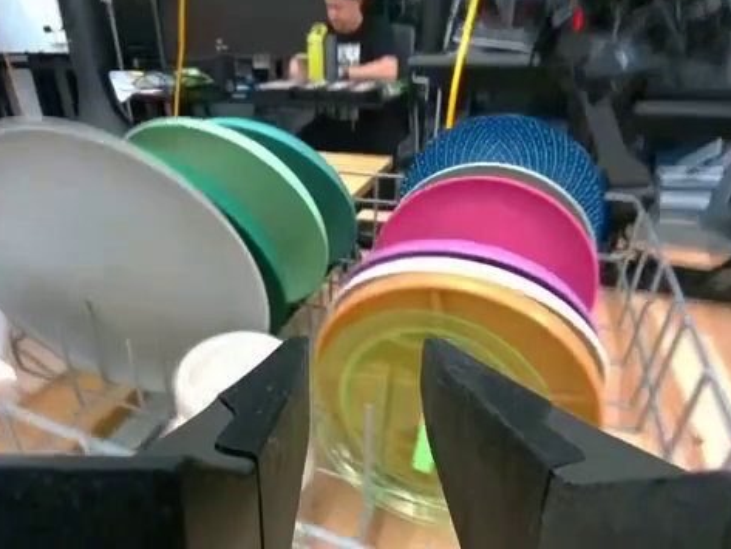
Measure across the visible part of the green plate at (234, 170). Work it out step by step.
Real size ≈ 19.8 cm
Edge pixels: (172, 117), (324, 271)
Size in the image = √((324 − 172)² + (271 − 117)²) = 216 px
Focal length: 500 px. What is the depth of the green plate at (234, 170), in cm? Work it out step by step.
Depth = focal length × real size ÷ size in the image = 500 × 19.8 ÷ 216 = 45.8 cm
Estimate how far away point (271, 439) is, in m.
0.064
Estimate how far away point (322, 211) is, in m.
0.532
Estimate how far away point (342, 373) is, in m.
0.361
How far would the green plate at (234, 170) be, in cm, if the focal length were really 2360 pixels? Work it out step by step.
Depth = focal length × real size ÷ size in the image = 2360 × 19.8 ÷ 216 = 216.3 cm
